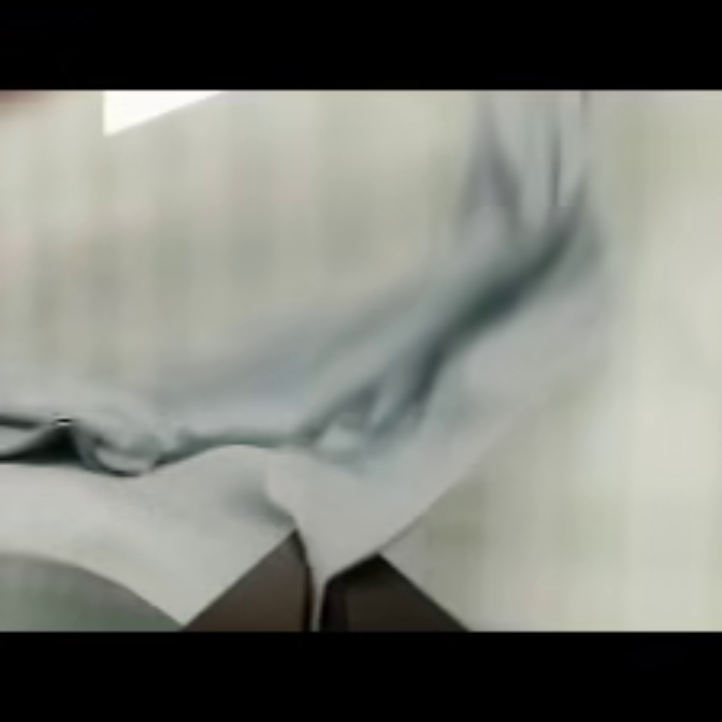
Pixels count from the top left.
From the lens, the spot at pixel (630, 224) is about 39.3 cm away.
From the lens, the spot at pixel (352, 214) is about 48.3 cm away.
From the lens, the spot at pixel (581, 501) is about 40.2 cm away.
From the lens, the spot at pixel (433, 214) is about 45.2 cm away.
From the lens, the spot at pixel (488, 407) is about 43.0 cm away.
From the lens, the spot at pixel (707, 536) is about 36.8 cm away.
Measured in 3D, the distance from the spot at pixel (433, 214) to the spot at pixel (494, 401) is 12.1 cm.
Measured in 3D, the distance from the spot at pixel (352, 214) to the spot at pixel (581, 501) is 22.9 cm.
